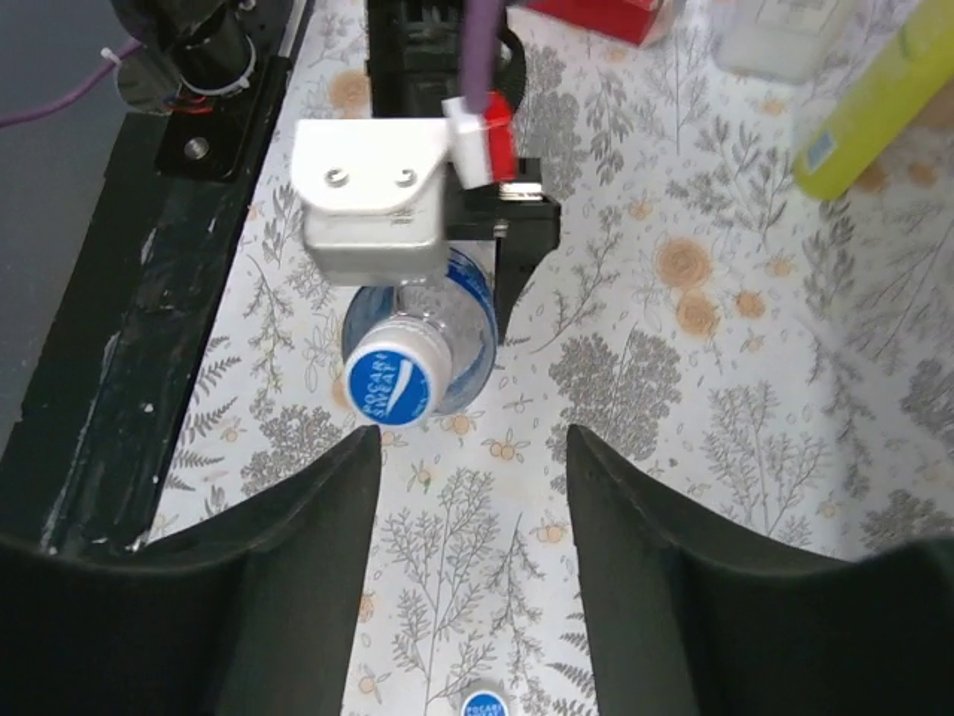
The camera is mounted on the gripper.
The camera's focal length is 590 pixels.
Question: If the gripper swept sideways toward the yellow bottle @ (913, 67), which of its sides, right or left, would the gripper reach last, as seen from the camera?
Answer: right

Question: Which side edge of the image is the yellow bottle @ (913, 67) close to, right or left?
Answer: right

